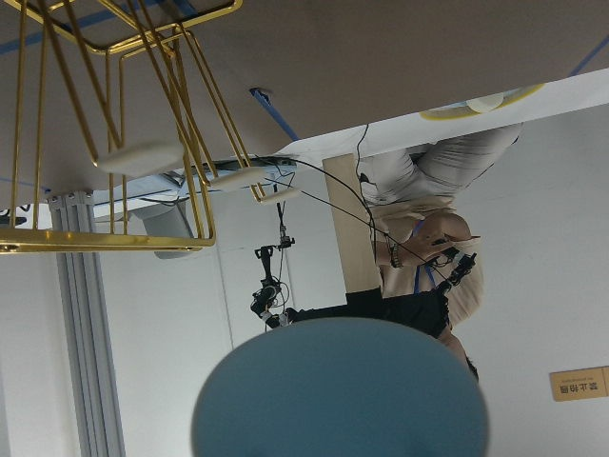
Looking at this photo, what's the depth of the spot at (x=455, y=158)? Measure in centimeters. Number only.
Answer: 154.9
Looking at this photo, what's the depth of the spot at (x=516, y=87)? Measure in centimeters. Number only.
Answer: 62.1
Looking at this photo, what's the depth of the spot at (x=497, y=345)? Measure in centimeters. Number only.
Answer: 236.8
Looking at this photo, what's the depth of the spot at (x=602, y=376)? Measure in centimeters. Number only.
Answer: 225.6
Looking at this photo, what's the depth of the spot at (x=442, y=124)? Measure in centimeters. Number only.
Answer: 114.7
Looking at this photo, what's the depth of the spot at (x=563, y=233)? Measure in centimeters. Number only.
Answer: 231.4
